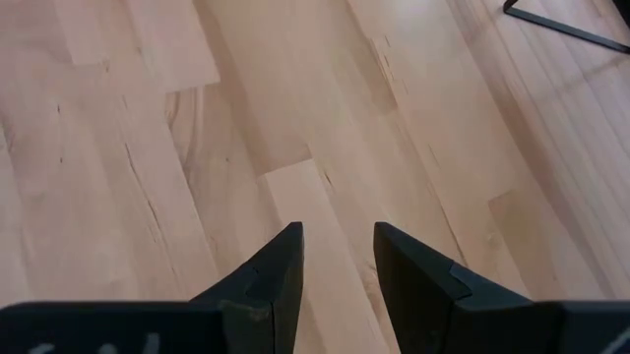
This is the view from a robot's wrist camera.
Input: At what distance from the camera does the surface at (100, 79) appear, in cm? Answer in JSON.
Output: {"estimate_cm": 21.9}
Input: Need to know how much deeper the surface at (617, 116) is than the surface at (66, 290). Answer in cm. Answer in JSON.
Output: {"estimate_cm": 18.3}
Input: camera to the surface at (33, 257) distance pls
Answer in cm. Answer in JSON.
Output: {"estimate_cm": 18.4}
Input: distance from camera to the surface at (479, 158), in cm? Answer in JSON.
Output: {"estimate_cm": 29.3}
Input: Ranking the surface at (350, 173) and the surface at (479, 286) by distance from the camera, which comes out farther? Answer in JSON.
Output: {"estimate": "surface at (350, 173)"}
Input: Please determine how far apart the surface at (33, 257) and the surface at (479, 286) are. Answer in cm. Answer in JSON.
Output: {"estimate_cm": 23.1}
